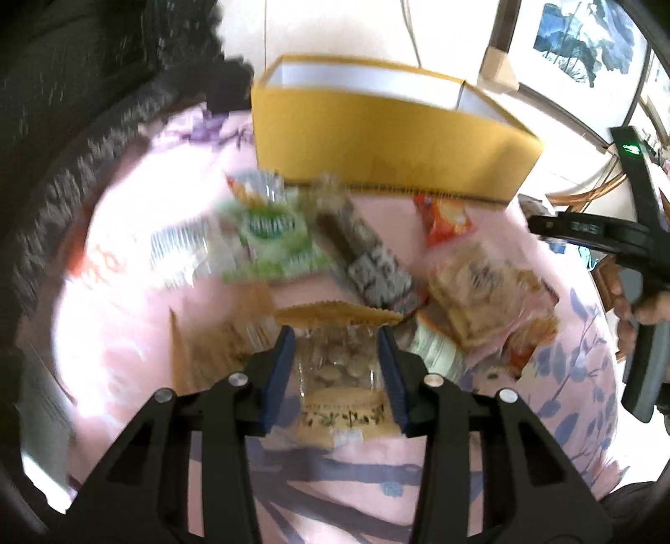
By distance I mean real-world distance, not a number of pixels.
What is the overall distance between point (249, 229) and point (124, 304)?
14.2 centimetres

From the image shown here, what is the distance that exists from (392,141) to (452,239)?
108mm

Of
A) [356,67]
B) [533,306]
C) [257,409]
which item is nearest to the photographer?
[257,409]

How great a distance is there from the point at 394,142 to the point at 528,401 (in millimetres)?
276

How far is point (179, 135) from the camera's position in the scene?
0.348 meters

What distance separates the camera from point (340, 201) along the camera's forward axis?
0.236m

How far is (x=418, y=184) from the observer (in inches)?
10.54

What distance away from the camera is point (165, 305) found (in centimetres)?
18.6

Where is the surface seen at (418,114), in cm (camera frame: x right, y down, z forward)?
(7.6, -13.9, 19.4)

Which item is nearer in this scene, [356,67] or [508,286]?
[508,286]

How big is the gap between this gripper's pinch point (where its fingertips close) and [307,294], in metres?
0.081

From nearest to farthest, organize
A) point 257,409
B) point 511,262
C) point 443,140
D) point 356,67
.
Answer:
1. point 257,409
2. point 443,140
3. point 511,262
4. point 356,67

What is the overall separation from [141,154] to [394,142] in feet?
1.348

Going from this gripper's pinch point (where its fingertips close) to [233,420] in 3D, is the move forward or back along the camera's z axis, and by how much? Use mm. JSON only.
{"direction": "back", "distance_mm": 73}

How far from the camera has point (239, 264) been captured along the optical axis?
0.591ft

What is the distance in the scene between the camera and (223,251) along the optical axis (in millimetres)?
175

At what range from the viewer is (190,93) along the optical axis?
358mm

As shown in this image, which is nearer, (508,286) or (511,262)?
(508,286)

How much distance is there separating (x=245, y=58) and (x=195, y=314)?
513 mm

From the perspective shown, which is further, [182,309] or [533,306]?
[182,309]

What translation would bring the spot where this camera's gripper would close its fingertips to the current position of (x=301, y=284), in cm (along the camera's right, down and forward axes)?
(-2.7, -2.1, 8.2)

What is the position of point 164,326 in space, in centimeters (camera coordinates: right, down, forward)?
(-14.0, 4.9, 17.5)

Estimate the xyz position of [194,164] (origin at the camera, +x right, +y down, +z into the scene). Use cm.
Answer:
(-19.7, -14.5, 30.2)

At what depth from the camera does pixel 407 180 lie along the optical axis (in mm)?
263

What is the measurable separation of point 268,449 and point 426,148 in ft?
0.953

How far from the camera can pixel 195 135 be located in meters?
0.348

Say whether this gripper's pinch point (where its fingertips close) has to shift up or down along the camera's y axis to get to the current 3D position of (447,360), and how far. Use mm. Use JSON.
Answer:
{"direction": "down", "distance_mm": 26}
